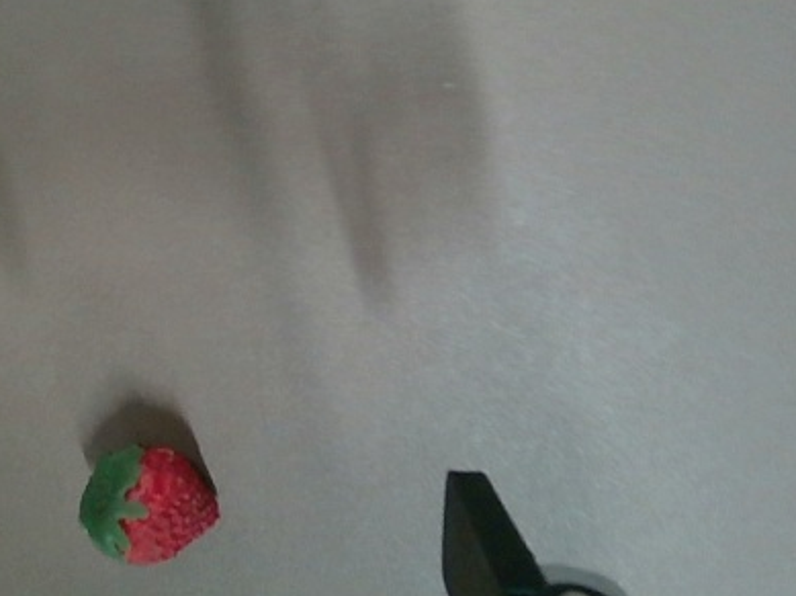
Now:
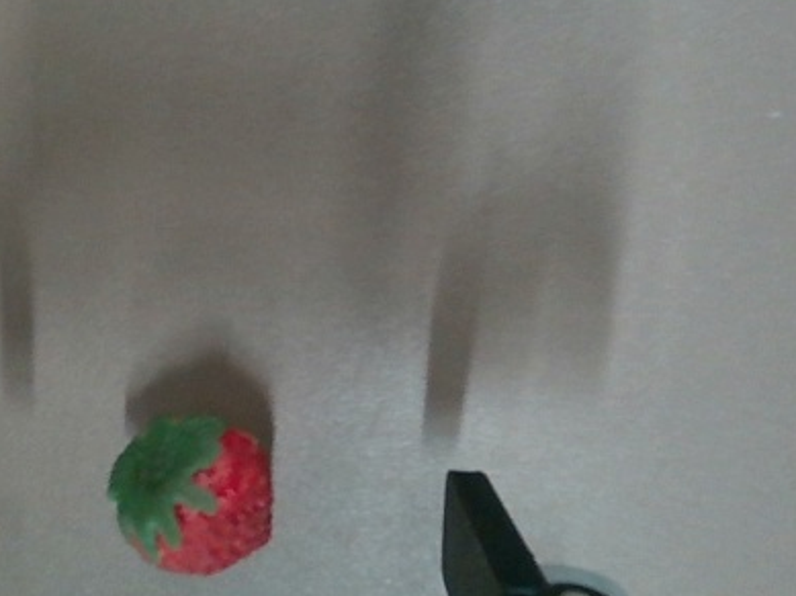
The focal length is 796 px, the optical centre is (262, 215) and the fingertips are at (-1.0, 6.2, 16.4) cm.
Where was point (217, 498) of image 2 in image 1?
[147, 505]
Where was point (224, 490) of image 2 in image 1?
[151, 497]
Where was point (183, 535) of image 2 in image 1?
[130, 539]
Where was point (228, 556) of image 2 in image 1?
[174, 542]
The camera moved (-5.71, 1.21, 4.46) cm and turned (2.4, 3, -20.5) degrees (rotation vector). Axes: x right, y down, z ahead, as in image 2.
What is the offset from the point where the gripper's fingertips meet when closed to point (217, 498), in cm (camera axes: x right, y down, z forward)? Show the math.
In image 1: (147, 505)
Lens distortion: small
Without the rotation = (147, 505) rotated by (-2.4, -3, 20.5) degrees = (0, 478)
Shift in x = 0 − 217 = -217 px
Pixels from centre = 0 − 262 = -262 px
Depth = (focal length × move right − pixels from centre × move ahead) ÷ shift = (796 × (-5.71) − (-262) × 4.46) ÷ (-217) = (-4545.16 − (-1168.52)) ÷ (-217) = -3376.64 ÷ (-217) = 15.6 cm
Right of the camera = (x − centre x) × depth ÷ focal length = (217 − 262) × 15.6 ÷ 796 = -0.9 cm
Down from the camera = (y − centre y) × depth ÷ focal length = (498 − 215) × 15.6 ÷ 796 = 5.5 cm
From the fingertips = (right, down, depth) − fingertips = (-0.9, 5.5, 15.6) − (-1.0, 6.2, 16.4) = (0.1, -0.7, -0.8) cm
Between the fingers? yes
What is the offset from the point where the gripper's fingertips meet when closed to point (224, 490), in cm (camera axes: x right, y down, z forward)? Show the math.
In image 1: (151, 497)
Lens distortion: small
Without the rotation = (151, 497) rotated by (-2.4, -3, 20.5) degrees = (6, 472)
Shift in x = 6 − 224 = -218 px
Pixels from centre = 6 − 262 = -256 px
Depth = (focal length × move right − pixels from centre × move ahead) ÷ shift = (796 × (-5.71) − (-256) × 4.46) ÷ (-218) = (-4545.16 − (-1141.76)) ÷ (-218) = -3403.4 ÷ (-218) = 15.6 cm
Right of the camera = (x − centre x) × depth ÷ focal length = (224 − 262) × 15.6 ÷ 796 = -0.7 cm
Down from the camera = (y − centre y) × depth ÷ focal length = (490 − 215) × 15.6 ÷ 796 = 5.4 cm
From the fingertips = (right, down, depth) − fingertips = (-0.7, 5.4, 15.6) − (-1.0, 6.2, 16.4) = (0.3, -0.8, -0.8) cm
Between the fingers? yes
